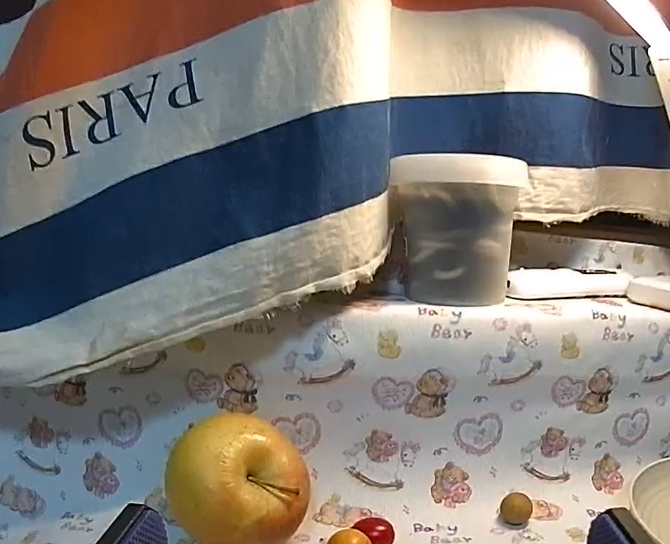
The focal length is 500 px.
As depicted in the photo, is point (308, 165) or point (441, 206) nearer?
point (308, 165)

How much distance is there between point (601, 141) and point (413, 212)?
0.217 m

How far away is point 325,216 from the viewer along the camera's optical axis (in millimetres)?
303

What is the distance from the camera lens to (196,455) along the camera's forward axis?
262 mm

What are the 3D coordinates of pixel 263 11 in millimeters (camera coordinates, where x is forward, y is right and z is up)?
(295, -49, 173)

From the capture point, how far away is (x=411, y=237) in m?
0.365

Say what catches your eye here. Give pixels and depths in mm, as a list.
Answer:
- yellow apple [237,485]: 256 mm

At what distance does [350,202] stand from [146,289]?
0.445 feet

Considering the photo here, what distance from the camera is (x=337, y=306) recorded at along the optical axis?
343 mm

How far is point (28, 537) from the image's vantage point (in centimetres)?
28.2

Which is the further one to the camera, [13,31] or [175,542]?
[13,31]

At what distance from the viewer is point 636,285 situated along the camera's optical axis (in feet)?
1.225

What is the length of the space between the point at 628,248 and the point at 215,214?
392 mm

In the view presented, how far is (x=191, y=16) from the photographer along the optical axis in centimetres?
29.9

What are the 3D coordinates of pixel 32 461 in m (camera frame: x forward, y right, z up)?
(0.322, -0.243, -0.136)

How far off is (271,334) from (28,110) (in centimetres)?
22.5

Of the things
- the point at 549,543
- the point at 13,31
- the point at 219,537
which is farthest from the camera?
the point at 13,31

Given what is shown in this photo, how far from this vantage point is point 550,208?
1.282 feet
